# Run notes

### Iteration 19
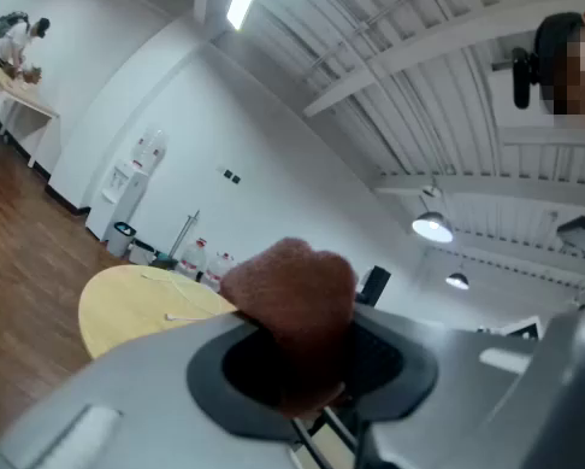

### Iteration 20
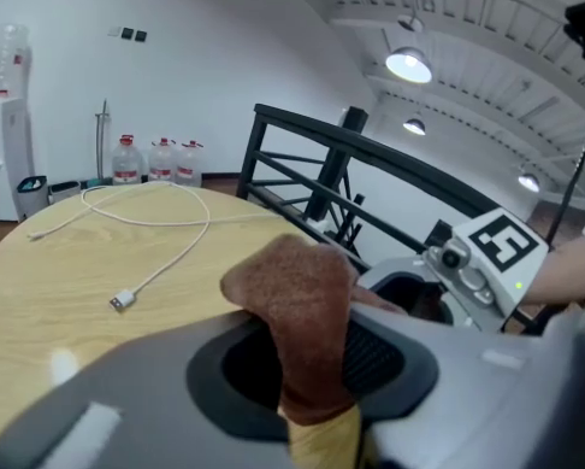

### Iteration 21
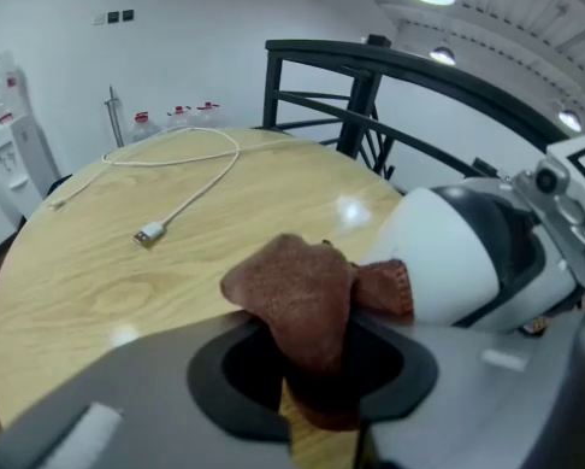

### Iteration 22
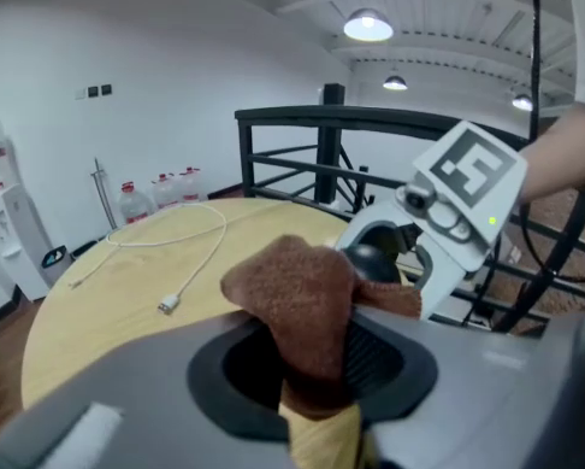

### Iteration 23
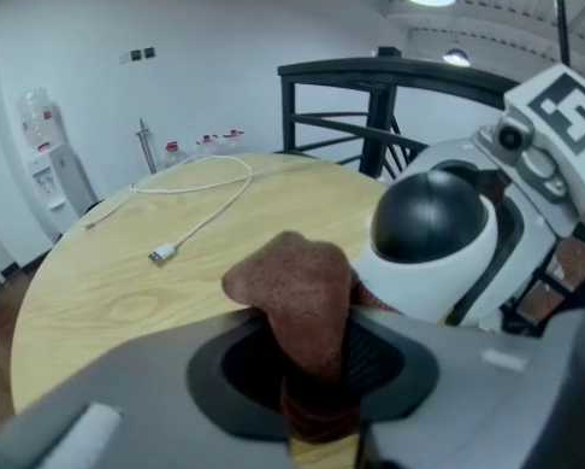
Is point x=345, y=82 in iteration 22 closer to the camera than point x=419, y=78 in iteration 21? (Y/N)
N.

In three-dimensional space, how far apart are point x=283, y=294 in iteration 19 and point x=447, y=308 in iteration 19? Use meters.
Approx. 5.6 meters.

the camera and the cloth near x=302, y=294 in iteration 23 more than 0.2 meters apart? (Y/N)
N.

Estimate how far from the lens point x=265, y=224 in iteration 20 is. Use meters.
Approx. 0.4 meters.

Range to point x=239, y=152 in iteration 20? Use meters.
Approx. 2.1 meters.

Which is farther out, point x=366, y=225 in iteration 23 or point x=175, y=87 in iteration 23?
Point x=175, y=87 in iteration 23.

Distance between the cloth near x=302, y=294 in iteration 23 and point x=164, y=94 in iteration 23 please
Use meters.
Approx. 2.0 meters.

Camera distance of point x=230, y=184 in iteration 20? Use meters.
Approx. 2.2 meters.

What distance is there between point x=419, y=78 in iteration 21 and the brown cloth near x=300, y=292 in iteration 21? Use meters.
Approx. 0.6 meters.

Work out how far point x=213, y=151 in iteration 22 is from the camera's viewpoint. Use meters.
Approx. 1.9 meters.

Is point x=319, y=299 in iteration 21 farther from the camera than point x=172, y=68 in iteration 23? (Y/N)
N.

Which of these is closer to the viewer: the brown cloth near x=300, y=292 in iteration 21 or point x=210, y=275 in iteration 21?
The brown cloth near x=300, y=292 in iteration 21.

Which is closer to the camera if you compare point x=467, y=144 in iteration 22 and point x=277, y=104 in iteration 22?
Point x=467, y=144 in iteration 22.

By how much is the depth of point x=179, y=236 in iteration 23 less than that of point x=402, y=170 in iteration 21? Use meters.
3.4 meters.

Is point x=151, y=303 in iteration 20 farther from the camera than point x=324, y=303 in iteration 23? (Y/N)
Y.

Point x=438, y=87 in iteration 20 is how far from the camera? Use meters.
Approx. 2.2 meters.

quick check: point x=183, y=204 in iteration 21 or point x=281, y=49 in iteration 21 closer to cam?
Point x=183, y=204 in iteration 21.

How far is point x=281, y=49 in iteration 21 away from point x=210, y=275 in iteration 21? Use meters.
Approx. 0.8 meters.

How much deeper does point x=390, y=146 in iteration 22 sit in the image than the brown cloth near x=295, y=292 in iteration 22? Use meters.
Approx. 3.4 meters.

